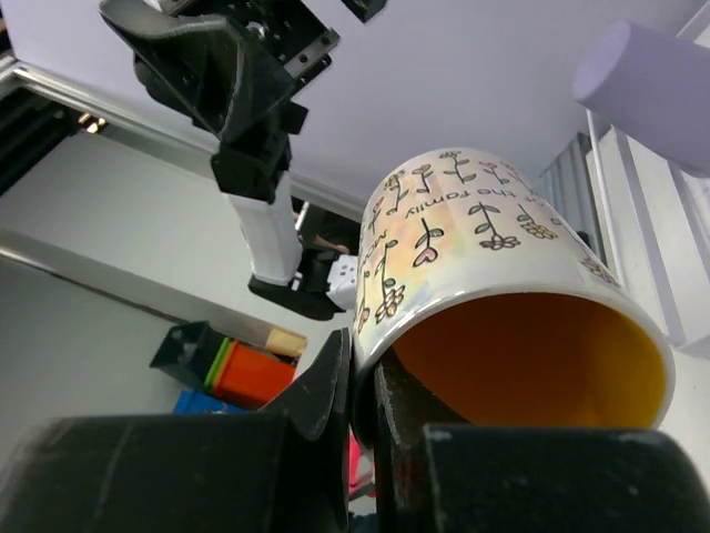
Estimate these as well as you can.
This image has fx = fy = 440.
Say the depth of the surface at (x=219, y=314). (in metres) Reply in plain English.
About 2.31 meters from the camera.
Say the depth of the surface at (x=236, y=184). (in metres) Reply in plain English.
About 0.45 meters from the camera.
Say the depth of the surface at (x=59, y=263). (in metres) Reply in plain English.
About 2.26 meters from the camera.
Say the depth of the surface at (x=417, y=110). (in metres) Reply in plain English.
About 0.69 meters from the camera.
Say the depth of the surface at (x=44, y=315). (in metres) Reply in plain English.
About 2.22 meters from the camera.
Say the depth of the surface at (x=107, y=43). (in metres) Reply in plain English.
About 0.68 meters from the camera.
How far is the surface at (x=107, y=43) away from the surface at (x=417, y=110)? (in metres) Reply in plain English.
It's about 0.50 meters.
